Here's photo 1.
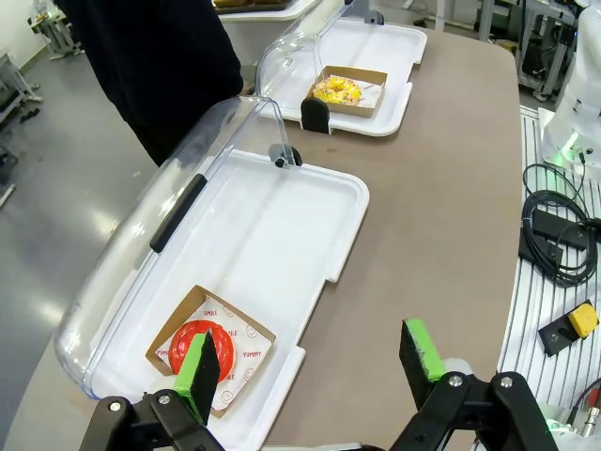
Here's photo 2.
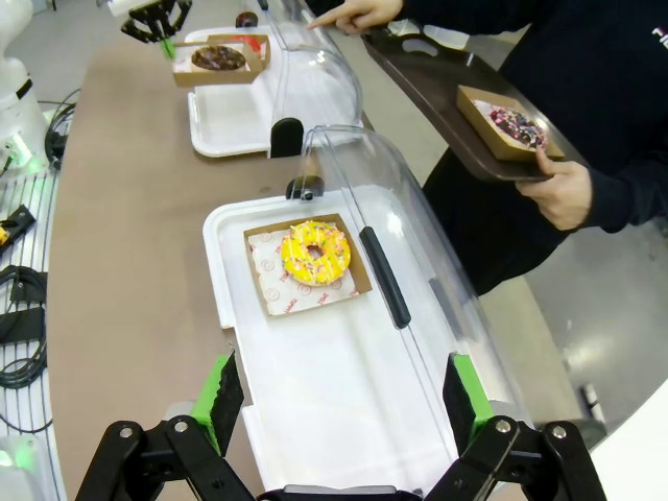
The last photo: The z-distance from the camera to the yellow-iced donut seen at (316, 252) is 50.5 cm.
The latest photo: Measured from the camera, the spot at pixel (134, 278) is 46.8 cm away.
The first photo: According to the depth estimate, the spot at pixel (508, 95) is 64.2 cm from the camera.
